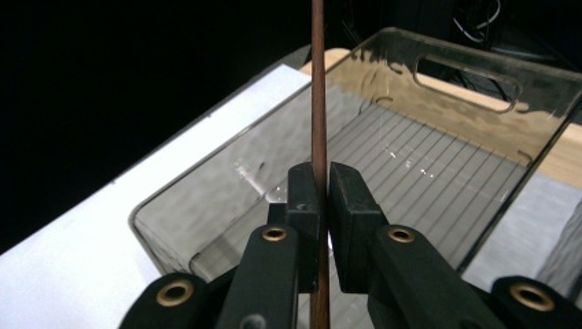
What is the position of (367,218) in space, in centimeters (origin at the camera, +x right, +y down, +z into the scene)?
(1.8, 1.3, 7.2)

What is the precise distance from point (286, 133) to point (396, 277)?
0.19 metres

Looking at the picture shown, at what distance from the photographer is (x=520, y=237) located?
0.665ft

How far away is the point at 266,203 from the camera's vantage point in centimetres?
25.5

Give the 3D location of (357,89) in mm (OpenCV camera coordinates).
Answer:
(64, -72, 286)

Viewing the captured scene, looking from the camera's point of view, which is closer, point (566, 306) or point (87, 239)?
point (566, 306)

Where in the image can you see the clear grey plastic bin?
(441, 170)

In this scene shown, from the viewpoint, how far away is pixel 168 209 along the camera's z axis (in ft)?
0.65

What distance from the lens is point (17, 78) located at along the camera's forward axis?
1.448 ft

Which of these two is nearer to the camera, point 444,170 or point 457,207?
point 457,207

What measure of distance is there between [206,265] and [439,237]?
6.83 inches

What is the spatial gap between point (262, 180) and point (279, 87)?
0.15 metres

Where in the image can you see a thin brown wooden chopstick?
(316,82)

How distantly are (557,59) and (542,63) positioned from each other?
0.240 ft

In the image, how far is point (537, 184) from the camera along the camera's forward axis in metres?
0.22

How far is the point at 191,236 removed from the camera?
0.22 m

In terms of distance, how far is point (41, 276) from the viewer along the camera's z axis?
0.25 metres

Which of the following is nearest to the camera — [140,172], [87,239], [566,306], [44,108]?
[566,306]

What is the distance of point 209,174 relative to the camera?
208 mm
